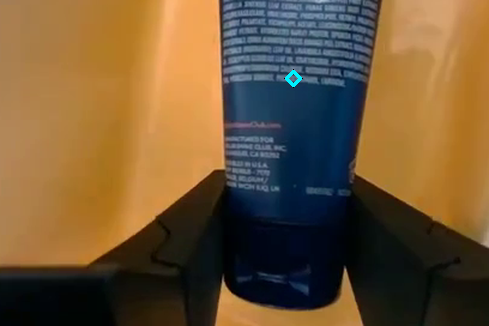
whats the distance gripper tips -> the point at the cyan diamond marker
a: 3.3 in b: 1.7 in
b
